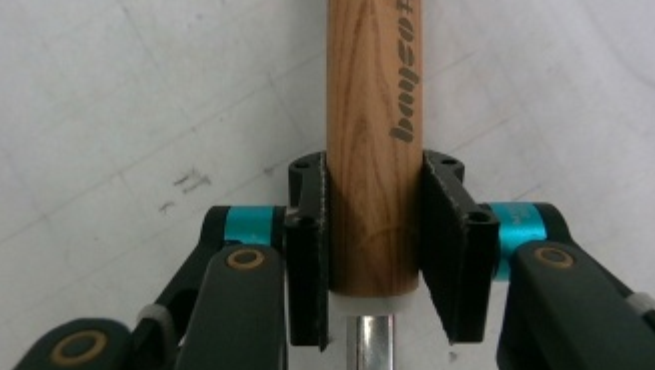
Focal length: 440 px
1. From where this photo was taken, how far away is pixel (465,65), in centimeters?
10.7 centimeters
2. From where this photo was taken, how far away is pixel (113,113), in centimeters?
11.0 centimeters
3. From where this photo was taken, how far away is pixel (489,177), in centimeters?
10.8 centimeters
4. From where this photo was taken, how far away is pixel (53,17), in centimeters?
11.0 centimeters
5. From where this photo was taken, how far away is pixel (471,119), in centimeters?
10.7 centimeters
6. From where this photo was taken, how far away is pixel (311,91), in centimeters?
10.9 centimeters
